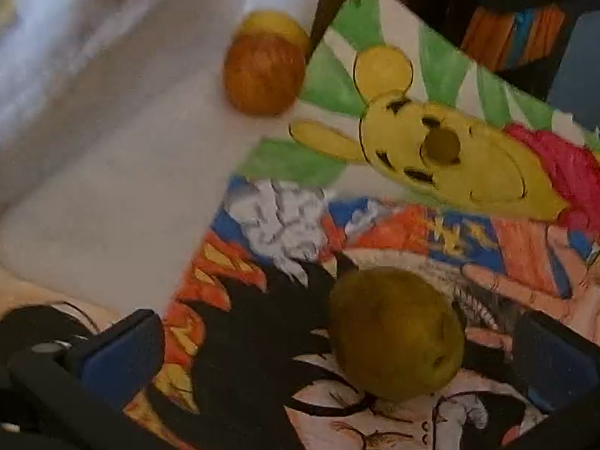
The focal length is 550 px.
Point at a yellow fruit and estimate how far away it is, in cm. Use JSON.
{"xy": [272, 27], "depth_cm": 42.3}
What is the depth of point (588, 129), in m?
1.870
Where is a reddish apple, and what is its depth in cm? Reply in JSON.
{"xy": [264, 75], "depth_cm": 38.4}
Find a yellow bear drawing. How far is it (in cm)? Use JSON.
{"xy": [453, 150], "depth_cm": 42.2}
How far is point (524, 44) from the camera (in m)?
1.042
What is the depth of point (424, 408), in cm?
22.2
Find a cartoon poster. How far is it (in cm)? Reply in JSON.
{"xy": [579, 298], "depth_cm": 28.6}
